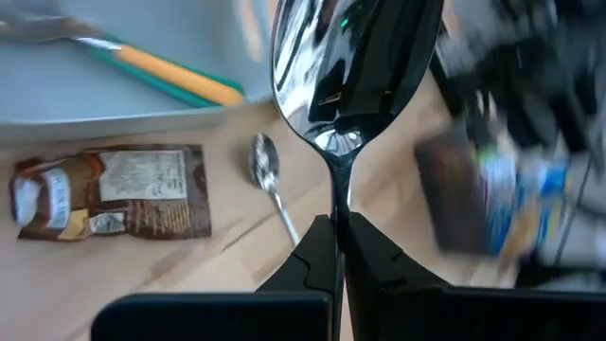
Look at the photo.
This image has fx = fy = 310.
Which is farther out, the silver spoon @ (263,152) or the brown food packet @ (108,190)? the silver spoon
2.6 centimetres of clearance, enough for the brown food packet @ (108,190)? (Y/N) N
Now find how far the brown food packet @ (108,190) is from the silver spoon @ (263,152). roughly 12.2 centimetres
